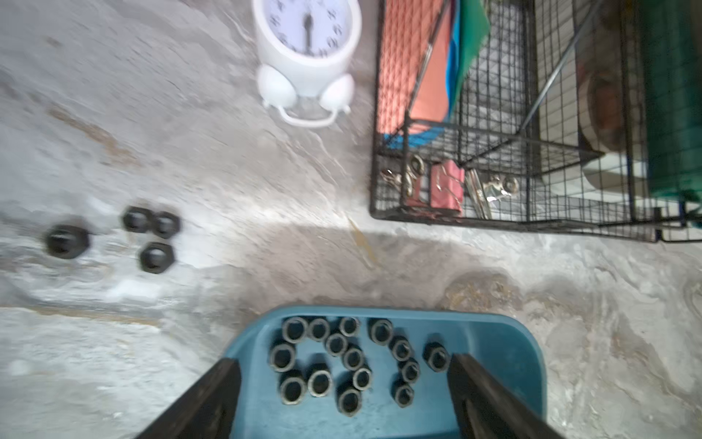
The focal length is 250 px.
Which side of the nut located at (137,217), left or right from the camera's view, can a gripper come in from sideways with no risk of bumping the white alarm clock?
left
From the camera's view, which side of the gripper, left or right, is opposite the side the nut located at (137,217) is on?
right
